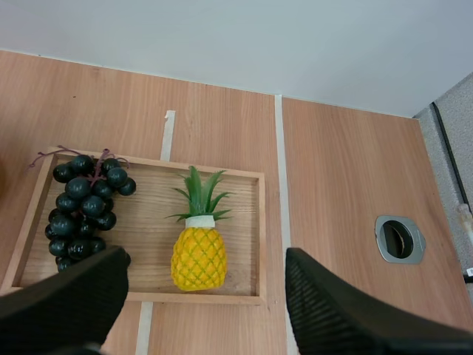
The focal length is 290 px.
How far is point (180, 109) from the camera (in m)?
0.414
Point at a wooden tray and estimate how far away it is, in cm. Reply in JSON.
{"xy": [148, 234], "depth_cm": 33.1}
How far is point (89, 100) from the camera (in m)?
0.387
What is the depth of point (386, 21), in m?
0.344
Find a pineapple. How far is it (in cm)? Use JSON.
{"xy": [199, 255], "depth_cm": 27.9}
